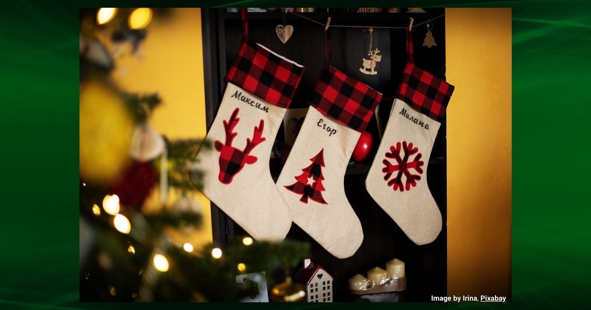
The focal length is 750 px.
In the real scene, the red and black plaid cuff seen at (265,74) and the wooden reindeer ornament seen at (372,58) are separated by 1 foot, point to point.
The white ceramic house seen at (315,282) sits 5 feet from the camera.
